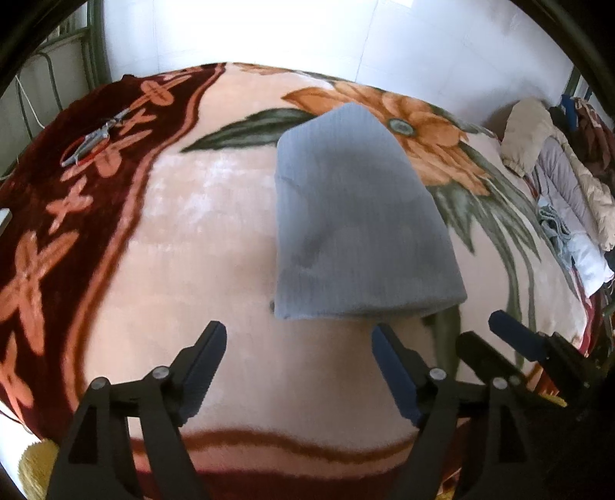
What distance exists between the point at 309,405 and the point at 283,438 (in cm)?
3.0

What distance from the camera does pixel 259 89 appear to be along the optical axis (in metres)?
0.400

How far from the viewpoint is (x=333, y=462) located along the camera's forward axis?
0.116 m

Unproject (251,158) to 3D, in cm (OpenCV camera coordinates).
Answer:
(-5.6, -12.8, 26.4)

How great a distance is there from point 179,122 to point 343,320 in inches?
16.29

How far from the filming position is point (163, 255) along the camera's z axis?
17.5 centimetres

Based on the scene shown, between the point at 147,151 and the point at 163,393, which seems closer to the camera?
the point at 163,393

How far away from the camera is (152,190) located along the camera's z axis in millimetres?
218

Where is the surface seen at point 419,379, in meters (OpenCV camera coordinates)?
(0.044, 0.042, 0.069)

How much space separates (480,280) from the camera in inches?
8.12

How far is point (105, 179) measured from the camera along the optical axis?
0.736 ft

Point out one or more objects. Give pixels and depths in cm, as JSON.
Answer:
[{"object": "folded grey pants", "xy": [356, 230], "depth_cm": 17.8}, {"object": "floral blanket", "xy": [200, 245], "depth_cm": 18.5}]

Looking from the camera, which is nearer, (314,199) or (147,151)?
(314,199)

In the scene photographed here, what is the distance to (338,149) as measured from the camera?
0.653 ft

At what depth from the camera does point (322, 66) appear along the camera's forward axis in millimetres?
541

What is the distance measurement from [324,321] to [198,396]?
109 millimetres

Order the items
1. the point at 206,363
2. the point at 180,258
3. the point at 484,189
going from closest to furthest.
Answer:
the point at 206,363 < the point at 180,258 < the point at 484,189

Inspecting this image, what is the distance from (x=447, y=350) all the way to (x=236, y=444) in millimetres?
185
